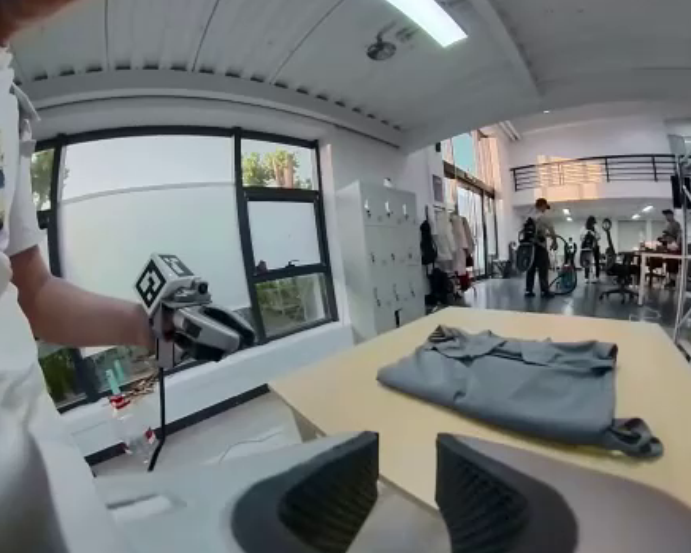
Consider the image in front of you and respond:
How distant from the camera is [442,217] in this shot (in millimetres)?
3412

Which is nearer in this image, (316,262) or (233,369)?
(233,369)

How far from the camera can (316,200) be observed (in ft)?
9.432

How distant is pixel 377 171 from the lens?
121.81 inches

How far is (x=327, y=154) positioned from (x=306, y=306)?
5.833 ft

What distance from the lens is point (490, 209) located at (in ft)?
18.108

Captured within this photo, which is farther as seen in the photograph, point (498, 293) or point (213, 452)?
point (498, 293)

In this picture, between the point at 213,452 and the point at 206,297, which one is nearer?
the point at 206,297

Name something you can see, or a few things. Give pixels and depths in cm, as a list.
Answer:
- shirt (514, 379): 35.5 cm

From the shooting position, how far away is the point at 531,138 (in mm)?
5379

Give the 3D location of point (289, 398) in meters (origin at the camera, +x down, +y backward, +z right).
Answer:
(0.282, -0.528, -0.144)

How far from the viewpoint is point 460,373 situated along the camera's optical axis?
43.1cm

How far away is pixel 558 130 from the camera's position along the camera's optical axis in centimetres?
465.8

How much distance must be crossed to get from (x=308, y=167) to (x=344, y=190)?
69.2 centimetres

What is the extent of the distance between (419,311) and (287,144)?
8.283ft

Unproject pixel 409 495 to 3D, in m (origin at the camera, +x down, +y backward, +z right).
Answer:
(0.270, -0.213, 0.066)

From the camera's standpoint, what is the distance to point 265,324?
8.327ft

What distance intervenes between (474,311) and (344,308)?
1889 millimetres
